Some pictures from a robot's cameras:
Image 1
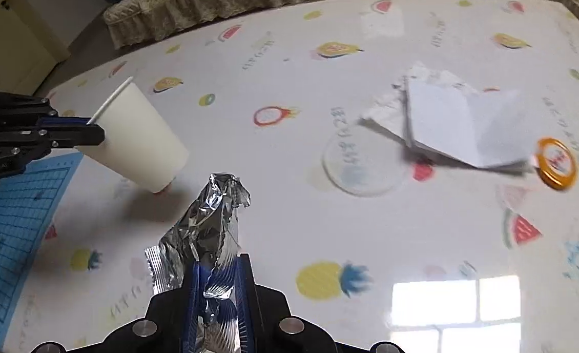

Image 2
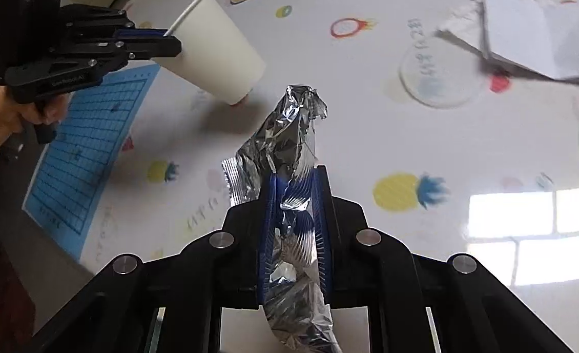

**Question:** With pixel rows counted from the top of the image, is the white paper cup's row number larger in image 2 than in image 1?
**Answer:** No.

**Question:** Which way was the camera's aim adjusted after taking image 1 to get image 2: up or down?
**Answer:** Down.

